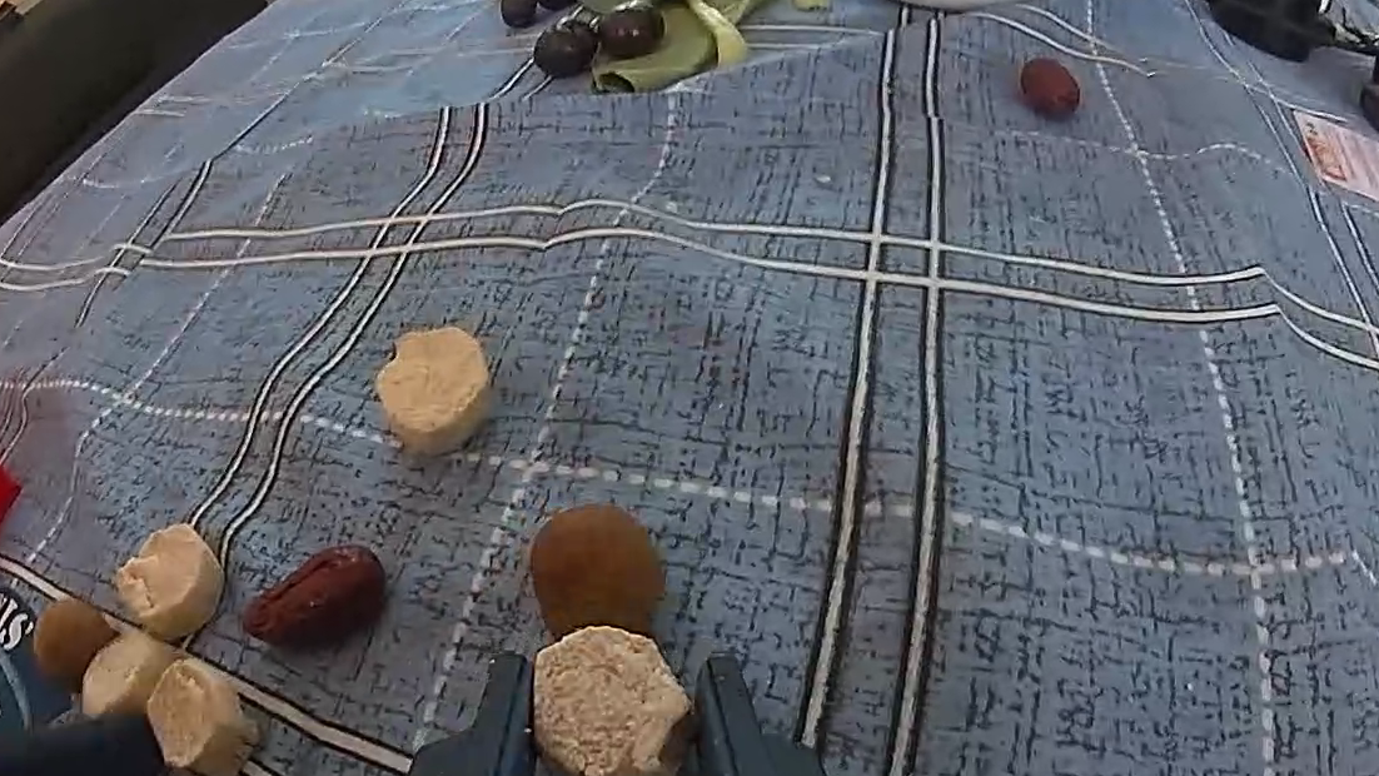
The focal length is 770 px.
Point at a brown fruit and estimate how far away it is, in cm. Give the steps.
Location: (597, 562)
Edges: (528, 572), (663, 570)
Span in the image = √((663 − 528)² + (572 − 570)²) = 135 px
Physical span ≈ 2.3 cm
Depth = focal length × physical span ÷ span in the image = 770 × 2.3 ÷ 135 = 13.1 cm
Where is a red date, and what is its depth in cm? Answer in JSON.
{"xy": [319, 593], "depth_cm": 14.1}
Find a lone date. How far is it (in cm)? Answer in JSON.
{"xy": [1048, 86], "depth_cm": 20.2}
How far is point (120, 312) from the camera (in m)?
0.257
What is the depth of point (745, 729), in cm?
9.9
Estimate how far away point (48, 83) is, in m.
0.809
